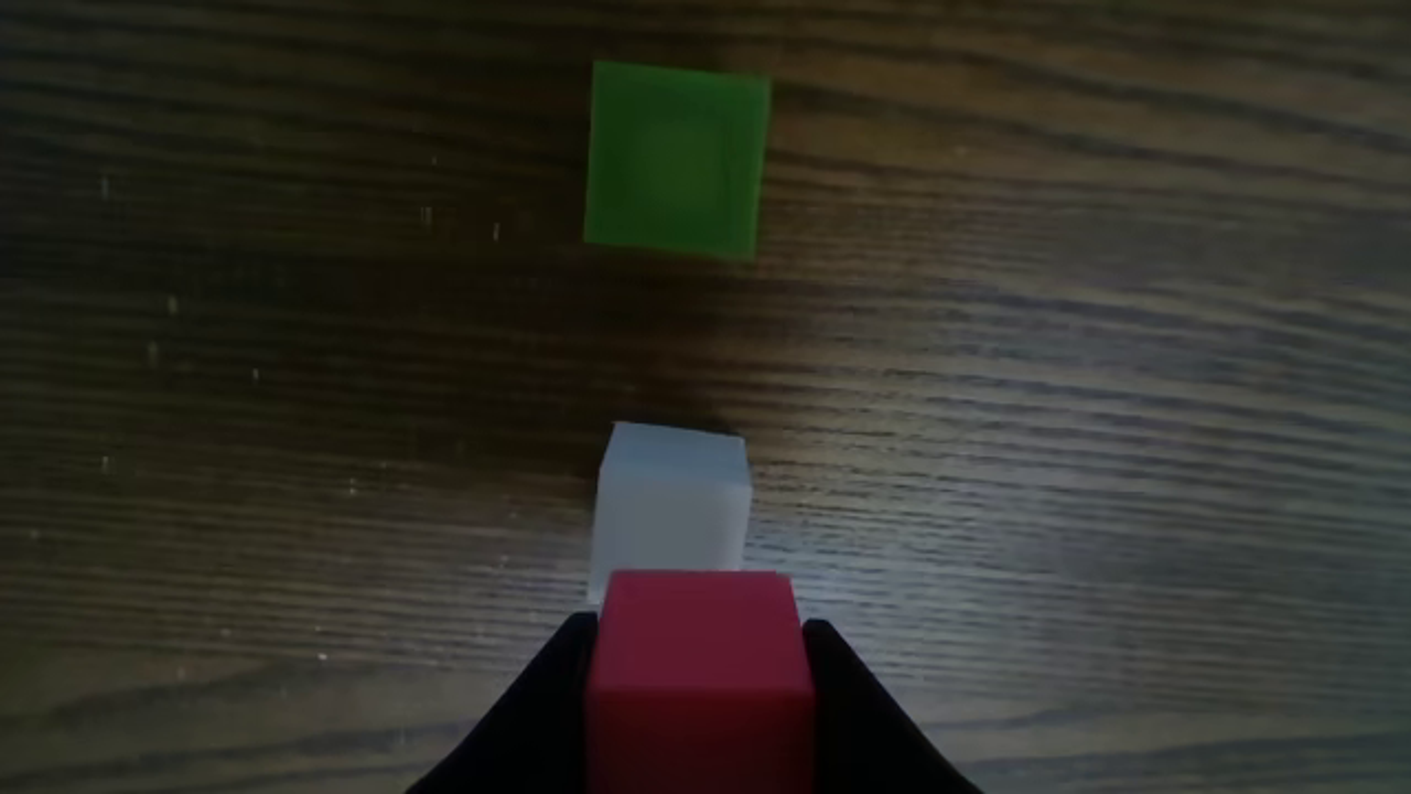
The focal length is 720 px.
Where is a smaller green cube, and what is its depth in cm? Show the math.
Location: (677, 117)
Edges: (665, 247), (683, 71)
Size in pixels = √((683 − 665)² + (247 − 71)²) = 177 px
True size ≈ 2.5 cm
Distance = focal length × true size / size in pixels = 720 × 2.5 / 177 = 10.2 cm
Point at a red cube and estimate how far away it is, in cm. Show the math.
Location: (697, 704)
Edges: (589, 682), (810, 682)
Size in pixels = 810 − 589 = 221 px
True size ≈ 2.5 cm
Distance = focal length × true size / size in pixels = 720 × 2.5 / 221 = 8.1 cm
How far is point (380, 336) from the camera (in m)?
0.14
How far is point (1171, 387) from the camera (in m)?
0.14
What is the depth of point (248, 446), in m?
0.14
